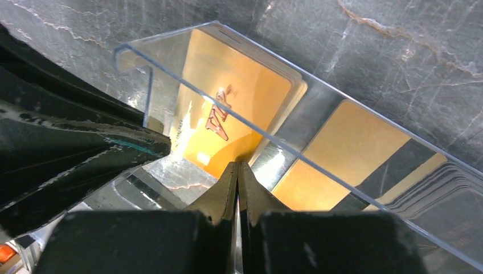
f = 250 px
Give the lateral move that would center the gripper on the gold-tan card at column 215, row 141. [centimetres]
It comes to 1.4 centimetres to the left.
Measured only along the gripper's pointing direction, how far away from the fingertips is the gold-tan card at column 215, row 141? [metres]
Around 0.011 metres forward.
